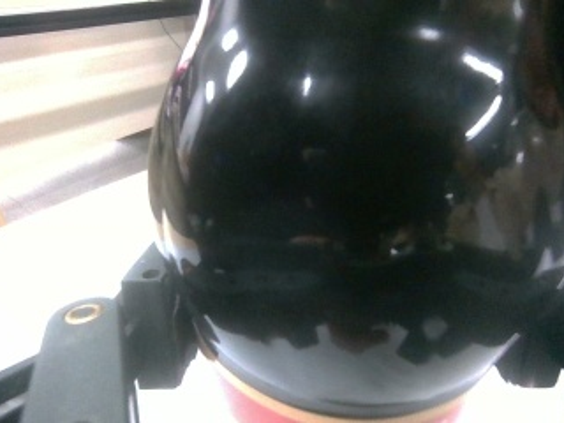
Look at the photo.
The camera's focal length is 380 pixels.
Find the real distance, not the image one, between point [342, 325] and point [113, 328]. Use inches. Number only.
1.6
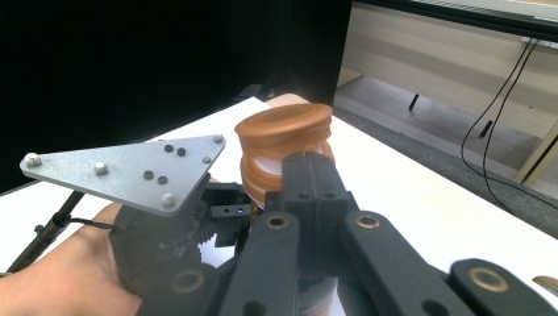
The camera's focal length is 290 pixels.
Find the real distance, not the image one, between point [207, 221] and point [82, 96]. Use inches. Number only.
38.0
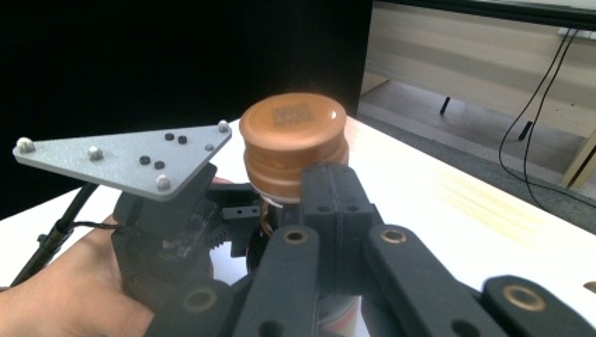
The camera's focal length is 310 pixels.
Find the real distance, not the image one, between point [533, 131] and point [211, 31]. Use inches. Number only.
64.0
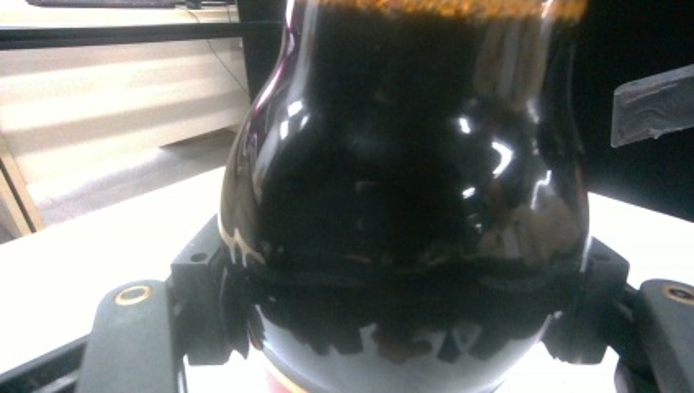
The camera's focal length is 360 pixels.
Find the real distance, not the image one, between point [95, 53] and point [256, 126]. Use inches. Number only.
56.0
